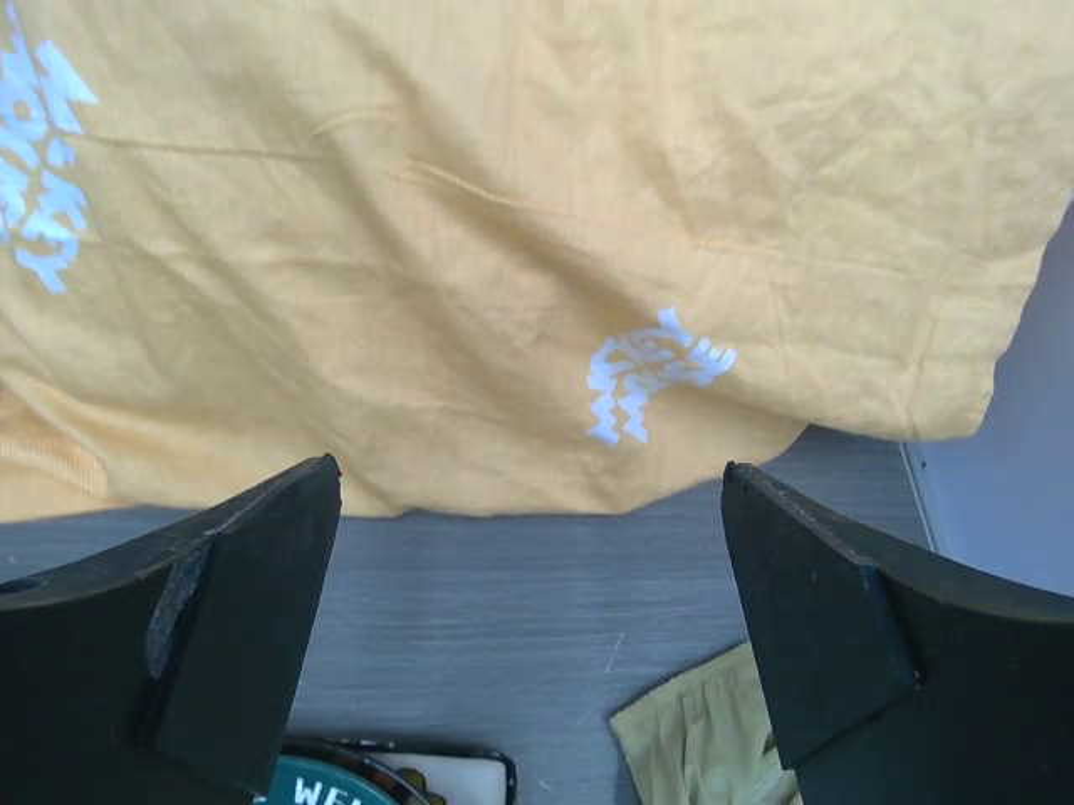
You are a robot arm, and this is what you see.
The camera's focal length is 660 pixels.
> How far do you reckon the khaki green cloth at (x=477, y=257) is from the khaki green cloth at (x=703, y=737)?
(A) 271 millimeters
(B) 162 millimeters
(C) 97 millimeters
(A)
